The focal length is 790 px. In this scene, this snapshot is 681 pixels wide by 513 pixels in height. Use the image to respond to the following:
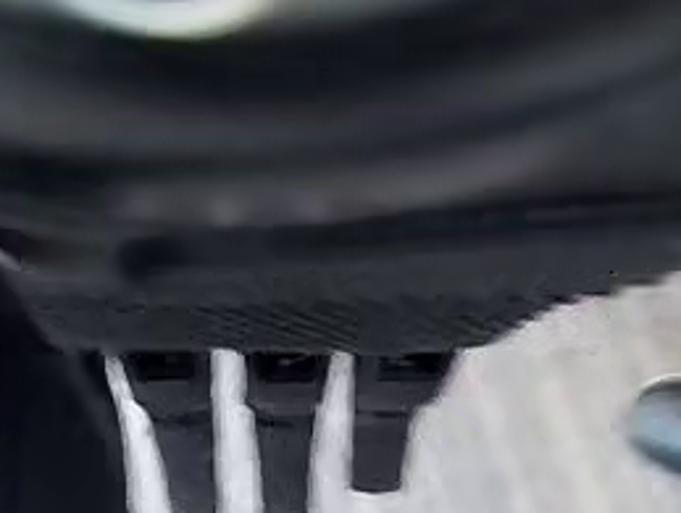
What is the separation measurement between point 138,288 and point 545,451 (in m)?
0.594

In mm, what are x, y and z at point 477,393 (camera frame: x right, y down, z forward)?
(109, 109, 634)

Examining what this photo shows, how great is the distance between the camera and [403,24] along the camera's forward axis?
0.153ft

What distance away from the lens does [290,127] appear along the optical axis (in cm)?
4.8

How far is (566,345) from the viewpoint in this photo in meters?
0.625

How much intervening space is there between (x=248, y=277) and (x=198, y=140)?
0.011m

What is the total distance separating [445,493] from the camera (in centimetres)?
61.7

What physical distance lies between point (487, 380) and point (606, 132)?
601mm

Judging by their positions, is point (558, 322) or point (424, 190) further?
point (558, 322)

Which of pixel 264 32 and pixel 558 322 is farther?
pixel 558 322

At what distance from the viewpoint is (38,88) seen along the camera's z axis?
0.044 m

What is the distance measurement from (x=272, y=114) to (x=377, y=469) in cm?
13.0

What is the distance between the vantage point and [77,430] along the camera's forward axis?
2.39 inches

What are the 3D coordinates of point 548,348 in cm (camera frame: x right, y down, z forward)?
(16.0, 7.3, 62.9)

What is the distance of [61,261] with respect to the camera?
52 millimetres

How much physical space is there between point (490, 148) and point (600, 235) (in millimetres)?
13

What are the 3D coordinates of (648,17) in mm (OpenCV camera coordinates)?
(16, -12, 48)

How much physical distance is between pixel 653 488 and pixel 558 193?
58.7 centimetres

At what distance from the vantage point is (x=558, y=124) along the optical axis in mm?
51

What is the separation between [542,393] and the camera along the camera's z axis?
2.030ft

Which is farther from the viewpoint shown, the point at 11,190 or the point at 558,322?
the point at 558,322
